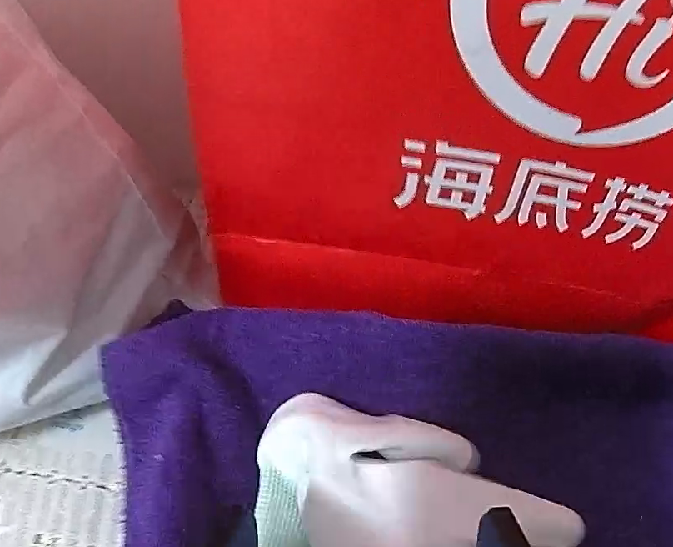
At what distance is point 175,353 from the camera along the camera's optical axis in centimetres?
16.4

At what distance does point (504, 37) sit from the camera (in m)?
0.123

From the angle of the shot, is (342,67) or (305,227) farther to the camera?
(305,227)

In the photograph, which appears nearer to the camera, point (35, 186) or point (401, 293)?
point (35, 186)

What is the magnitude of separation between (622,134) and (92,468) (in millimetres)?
221

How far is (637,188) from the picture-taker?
15.0cm

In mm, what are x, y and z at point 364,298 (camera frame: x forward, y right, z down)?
(201, 11, 10)

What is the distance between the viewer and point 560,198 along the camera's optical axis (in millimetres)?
158

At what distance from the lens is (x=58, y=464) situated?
17.3 cm

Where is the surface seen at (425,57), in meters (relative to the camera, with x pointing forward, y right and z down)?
(0.130, 0.023, -0.060)

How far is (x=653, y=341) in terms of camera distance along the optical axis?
19.1 centimetres

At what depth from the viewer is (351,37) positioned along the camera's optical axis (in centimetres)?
12.9

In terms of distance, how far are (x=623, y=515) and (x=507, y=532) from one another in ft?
0.388

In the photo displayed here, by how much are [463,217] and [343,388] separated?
0.074 meters

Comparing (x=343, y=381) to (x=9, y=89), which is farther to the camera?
(x=343, y=381)

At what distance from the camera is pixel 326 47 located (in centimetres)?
13.2

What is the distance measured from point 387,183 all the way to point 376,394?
0.076m

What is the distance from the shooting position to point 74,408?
180 millimetres

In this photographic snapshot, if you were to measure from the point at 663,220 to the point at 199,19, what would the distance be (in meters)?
0.163

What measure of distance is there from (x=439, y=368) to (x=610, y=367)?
0.077m

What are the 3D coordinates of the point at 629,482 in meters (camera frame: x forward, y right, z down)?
(0.179, 0.126, 0.084)
